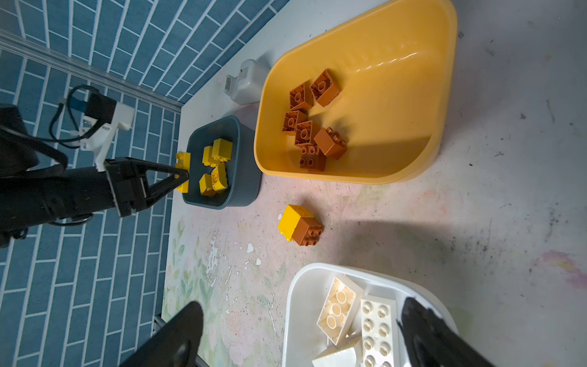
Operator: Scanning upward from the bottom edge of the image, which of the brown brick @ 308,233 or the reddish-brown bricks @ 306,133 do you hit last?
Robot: the reddish-brown bricks
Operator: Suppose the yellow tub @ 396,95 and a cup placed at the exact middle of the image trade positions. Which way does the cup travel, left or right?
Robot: right
